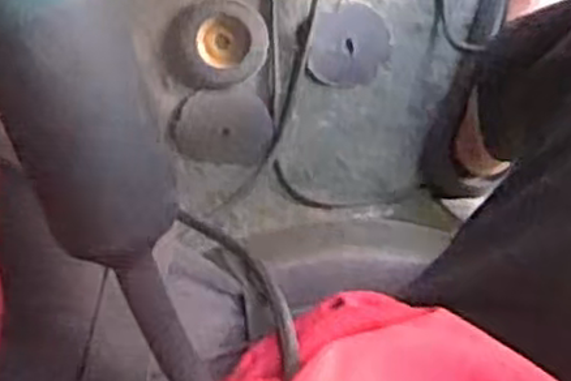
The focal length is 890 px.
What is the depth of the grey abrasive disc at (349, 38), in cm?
93.7
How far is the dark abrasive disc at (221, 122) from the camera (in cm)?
93.0
